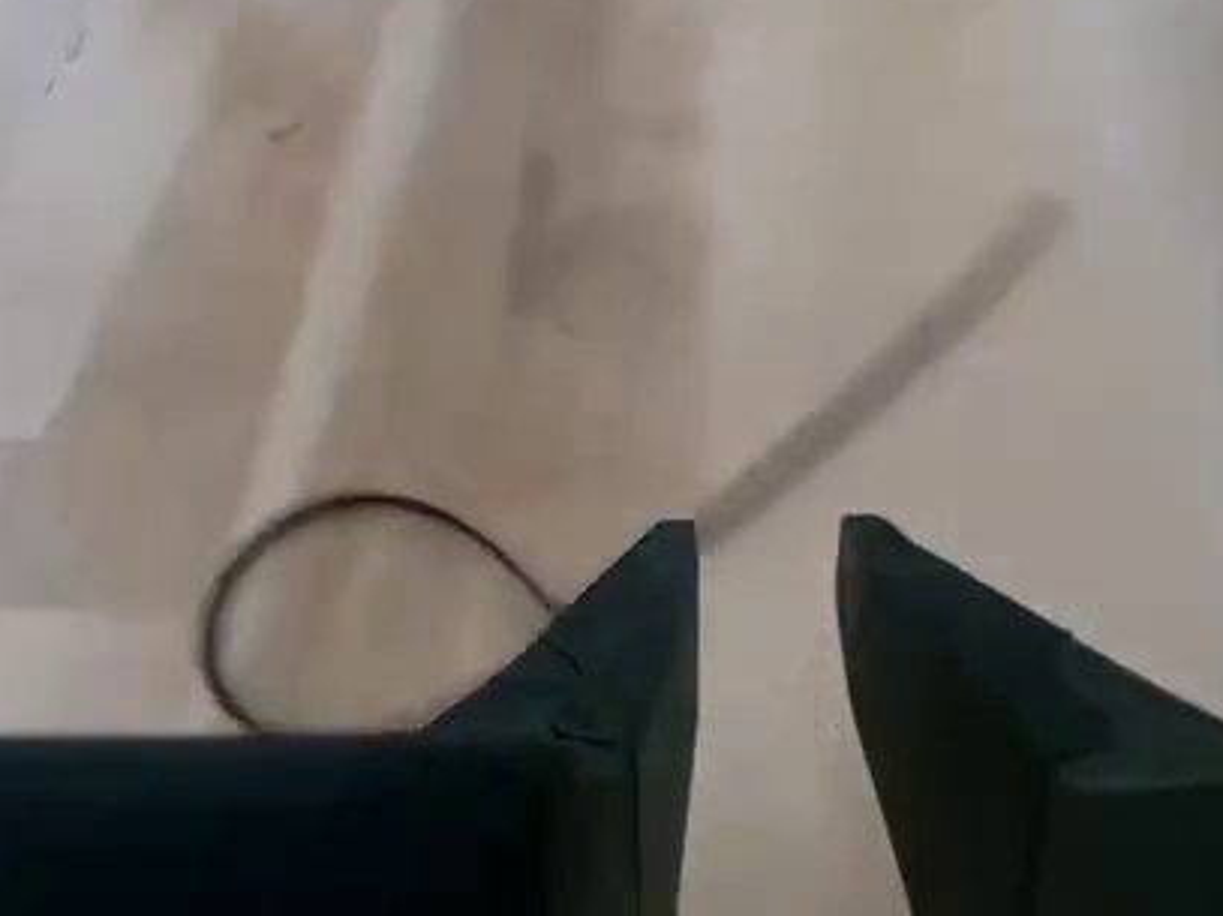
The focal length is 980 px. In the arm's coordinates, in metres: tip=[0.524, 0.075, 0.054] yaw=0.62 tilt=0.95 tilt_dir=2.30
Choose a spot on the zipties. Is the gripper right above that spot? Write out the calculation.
Zipties: pixel (359, 599)
Going straight down, the gripper lands at: (793, 683)
Gap right in the picture ≈ -0.074 m
Gap up in the picture ≈ 0.016 m
Picture right, in the arm's axes = (cos(yaw), sin(yaw)) = (cos(0.62), sin(0.62)) = (0.814, 0.581)
Picture up, in the arm's axes = (-sin(yaw), cos(yaw)) = (-0.581, 0.814)
Move = gap right * picture right + gap up * picture up = -0.074 * (0.814, 0.581) + 0.016 * (-0.581, 0.814) = (-0.070, -0.030) m
Target = tip + move = (0.524, 0.075) + (-0.070, -0.030) = (0.454, 0.045) m
Distance to move = sqrt((-0.070)^2 + (-0.030)^2) = 0.076 m
Lined up (within 0.02 m)? 0.076 >= 0.02, so no
